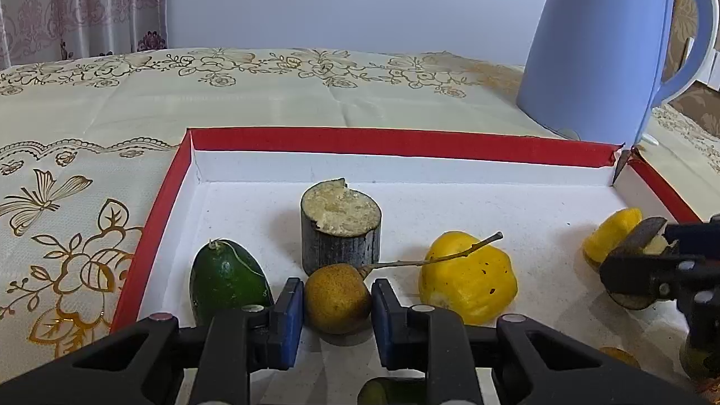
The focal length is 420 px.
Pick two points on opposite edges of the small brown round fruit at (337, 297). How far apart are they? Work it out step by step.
True span: about 2.7 cm
Edge pixels: (336, 264), (339, 336)
Span in pixels = sqrt((339 - 336)^2 + (336 - 264)^2) = 72 px
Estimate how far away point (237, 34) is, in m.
1.085
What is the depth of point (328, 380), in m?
0.144
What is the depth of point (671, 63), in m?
0.669
